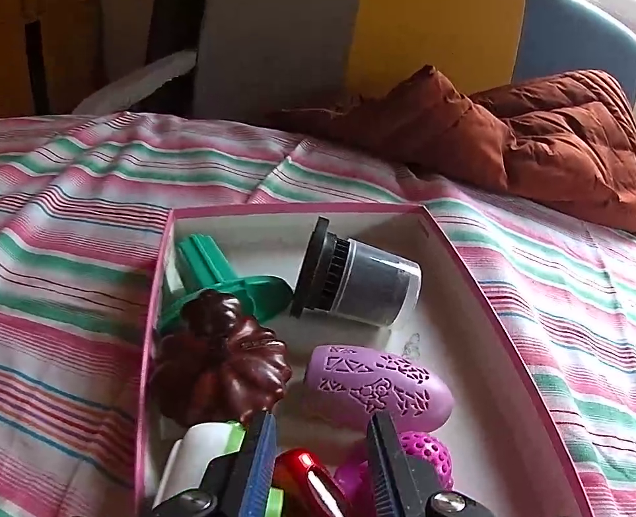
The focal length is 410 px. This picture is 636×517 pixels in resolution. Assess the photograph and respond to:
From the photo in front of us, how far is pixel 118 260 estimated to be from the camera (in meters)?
0.27

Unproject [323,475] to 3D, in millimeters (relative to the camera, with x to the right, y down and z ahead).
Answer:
(2, 85, 144)

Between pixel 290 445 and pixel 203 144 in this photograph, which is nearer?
pixel 290 445

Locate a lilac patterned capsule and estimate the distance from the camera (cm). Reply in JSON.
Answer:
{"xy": [378, 387], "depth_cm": 17.4}

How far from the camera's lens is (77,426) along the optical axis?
169 mm

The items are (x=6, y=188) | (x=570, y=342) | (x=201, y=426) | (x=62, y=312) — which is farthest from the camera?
(x=6, y=188)

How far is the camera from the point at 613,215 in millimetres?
415

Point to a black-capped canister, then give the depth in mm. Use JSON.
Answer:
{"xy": [355, 278], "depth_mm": 211}

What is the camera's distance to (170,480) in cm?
11.1

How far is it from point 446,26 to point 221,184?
748mm

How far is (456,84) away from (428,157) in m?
0.57

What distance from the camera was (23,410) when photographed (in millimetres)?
167

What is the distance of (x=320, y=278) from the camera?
0.21 m

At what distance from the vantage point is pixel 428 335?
0.24m

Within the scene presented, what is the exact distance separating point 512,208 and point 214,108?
0.81 metres

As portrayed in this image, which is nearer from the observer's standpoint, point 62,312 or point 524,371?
point 524,371

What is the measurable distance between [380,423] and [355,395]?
7.1 centimetres

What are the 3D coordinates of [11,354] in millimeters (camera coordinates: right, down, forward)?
(-192, 52, 195)

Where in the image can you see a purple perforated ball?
[431, 453]

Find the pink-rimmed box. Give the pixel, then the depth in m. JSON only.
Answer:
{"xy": [487, 311], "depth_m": 0.225}

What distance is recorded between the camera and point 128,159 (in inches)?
14.98
